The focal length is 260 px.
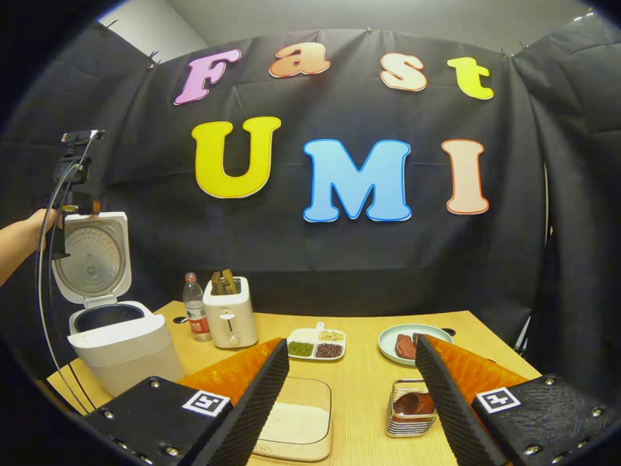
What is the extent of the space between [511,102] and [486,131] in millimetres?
265

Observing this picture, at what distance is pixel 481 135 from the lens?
690mm

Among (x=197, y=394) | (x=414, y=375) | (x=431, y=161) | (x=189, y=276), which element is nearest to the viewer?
(x=197, y=394)

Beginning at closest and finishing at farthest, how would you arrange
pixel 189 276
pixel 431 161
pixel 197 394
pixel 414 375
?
1. pixel 197 394
2. pixel 414 375
3. pixel 189 276
4. pixel 431 161

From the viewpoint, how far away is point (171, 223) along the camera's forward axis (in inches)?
32.68

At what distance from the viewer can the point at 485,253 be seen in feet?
2.330

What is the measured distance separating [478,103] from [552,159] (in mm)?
379

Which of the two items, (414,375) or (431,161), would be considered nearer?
(414,375)

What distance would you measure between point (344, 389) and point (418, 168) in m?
0.737

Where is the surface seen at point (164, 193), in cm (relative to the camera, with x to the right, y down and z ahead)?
(-55.7, -16.5, 82.4)

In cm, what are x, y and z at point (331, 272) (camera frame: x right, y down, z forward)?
(6.3, 14.4, 78.3)

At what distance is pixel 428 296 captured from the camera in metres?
0.747

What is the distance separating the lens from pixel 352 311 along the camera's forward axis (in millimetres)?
779

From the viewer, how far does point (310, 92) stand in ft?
2.467

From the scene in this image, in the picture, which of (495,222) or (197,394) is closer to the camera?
(197,394)

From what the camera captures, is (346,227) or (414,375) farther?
(346,227)

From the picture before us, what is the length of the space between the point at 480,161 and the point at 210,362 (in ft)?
3.546

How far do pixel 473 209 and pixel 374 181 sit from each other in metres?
0.361

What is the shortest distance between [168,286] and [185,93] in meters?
0.873

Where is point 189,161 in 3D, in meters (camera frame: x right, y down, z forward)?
(-0.452, -0.291, 0.805)

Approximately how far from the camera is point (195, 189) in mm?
812

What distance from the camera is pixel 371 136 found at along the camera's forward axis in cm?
74.5

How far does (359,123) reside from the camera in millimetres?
746
